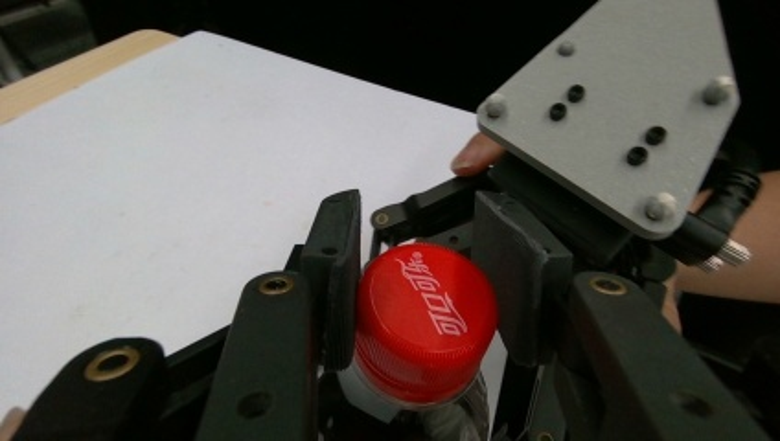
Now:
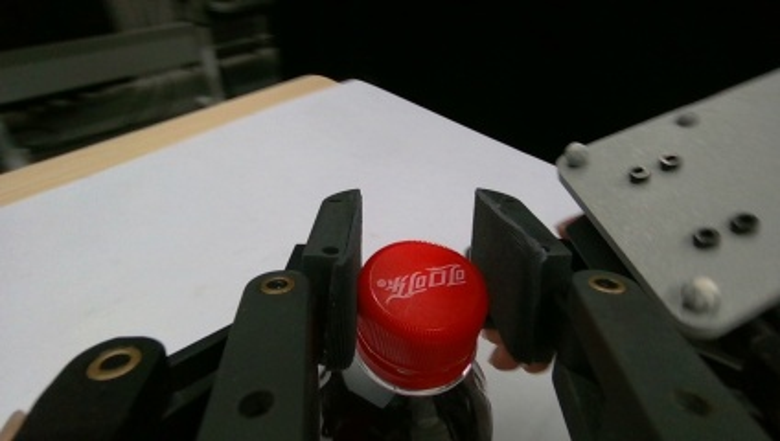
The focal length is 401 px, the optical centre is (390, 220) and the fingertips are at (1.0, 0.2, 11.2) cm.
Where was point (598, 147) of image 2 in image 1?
[508, 93]
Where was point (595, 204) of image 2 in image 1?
[530, 148]
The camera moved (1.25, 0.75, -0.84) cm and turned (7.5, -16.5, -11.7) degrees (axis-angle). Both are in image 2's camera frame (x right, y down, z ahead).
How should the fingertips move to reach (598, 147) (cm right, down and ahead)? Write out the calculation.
In image 1: (508, 93)
Lens distortion: small
Without the rotation = (508, 93) rotated by (-7.5, 16.5, 11.7) degrees = (665, 176)
Parallax in x = 665 - 598 = 67 px
Pixels from centre = 665 - 390 = 275 px
Depth = (focal length × move right - pixels from centre × move ahead) / parallax = (401 × 1.25 - 275 × (-0.84)) / 67 = (501.25 - (-231)) / 67 = 732.25 / 67 = 10.9 cm
Right of the camera = (x - centre x) × depth / focal length = (598 - 390) × 10.9 / 401 = 5.7 cm
Down from the camera = (y - centre y) × depth / focal length = (147 - 220) × 10.9 / 401 = -2.0 cm
Offset = (right, down, depth) - fingertips = (5.7, -2.0, 10.9) - (1.0, 0.2, 11.2) = (4.7, -2.2, -0.3) cm
Between the fingers? no
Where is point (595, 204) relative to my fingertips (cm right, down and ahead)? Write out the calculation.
In image 1: (530, 148)
Lens distortion: small
Without the rotation = (530, 148) rotated by (-7.5, 16.5, 11.7) degrees = (684, 241)
Parallax in x = 684 - 595 = 89 px
Pixels from centre = 684 - 390 = 294 px
Depth = (focal length × move right - pixels from centre × move ahead) / parallax = (401 × 1.25 - 294 × (-0.84)) / 89 = (501.25 - (-246.96)) / 89 = 748.21 / 89 = 8.4 cm
Right of the camera = (x - centre x) × depth / focal length = (595 - 390) × 8.4 / 401 = 4.3 cm
Down from the camera = (y - centre y) × depth / focal length = (204 - 220) × 8.4 / 401 = -0.3 cm
Offset = (right, down, depth) - fingertips = (4.3, -0.3, 8.4) - (1.0, 0.2, 11.2) = (3.3, -0.5, -2.8) cm
Between the fingers? maybe
